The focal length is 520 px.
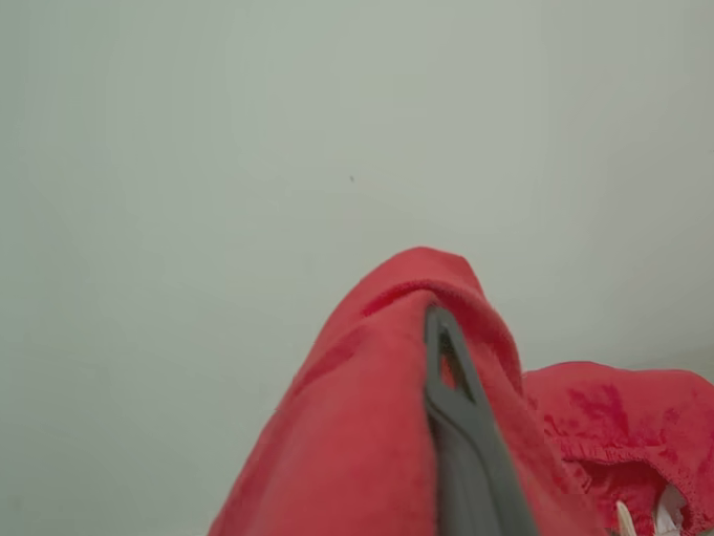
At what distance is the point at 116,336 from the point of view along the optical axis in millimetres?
785

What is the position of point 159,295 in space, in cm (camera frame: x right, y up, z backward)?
(-27.9, -4.0, -77.1)

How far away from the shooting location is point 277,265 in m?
0.76

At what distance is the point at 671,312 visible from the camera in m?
0.77

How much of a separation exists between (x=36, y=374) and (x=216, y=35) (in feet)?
1.80

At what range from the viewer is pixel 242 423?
814 millimetres

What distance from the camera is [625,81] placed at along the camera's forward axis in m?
0.69

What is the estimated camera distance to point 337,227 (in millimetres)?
746

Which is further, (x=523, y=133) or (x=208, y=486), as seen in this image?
(x=208, y=486)

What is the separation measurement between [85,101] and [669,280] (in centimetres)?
86.9

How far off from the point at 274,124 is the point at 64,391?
0.50 meters

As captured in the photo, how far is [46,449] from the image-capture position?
82.5cm

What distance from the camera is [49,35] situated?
0.70 m

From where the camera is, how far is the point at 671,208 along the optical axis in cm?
72.7

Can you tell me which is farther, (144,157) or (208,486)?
(208,486)

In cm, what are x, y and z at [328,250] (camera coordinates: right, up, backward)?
(-4.1, 2.5, -75.4)

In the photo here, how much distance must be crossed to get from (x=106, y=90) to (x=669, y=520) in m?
0.77

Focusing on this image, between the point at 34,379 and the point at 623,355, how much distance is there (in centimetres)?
89.9

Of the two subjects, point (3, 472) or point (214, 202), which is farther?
point (3, 472)

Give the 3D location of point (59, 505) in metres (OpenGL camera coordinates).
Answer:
(-0.469, -0.374, -0.846)

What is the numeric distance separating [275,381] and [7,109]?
502 millimetres
